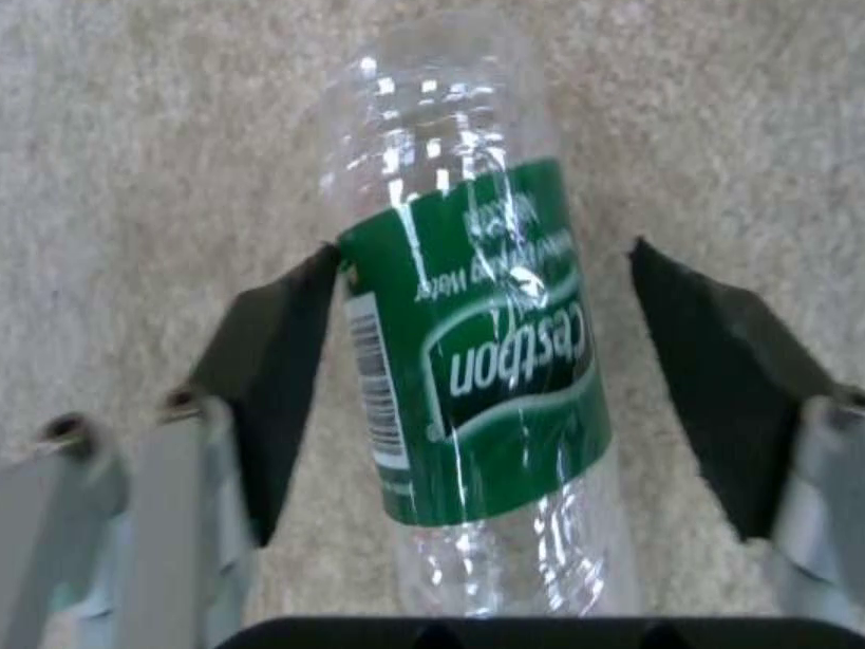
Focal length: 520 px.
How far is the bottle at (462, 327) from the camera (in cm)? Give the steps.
Physical size ≈ 5.3 cm
Edge pixels: (355, 350), (584, 303)
Apparent size = sqrt((584 - 355)^2 + (350 - 303)^2) = 234 px
Depth = focal length * physical size / apparent size = 520 * 5.3 / 234 = 11.8 cm
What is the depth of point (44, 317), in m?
0.223
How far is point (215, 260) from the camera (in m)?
0.196
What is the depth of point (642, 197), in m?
0.151
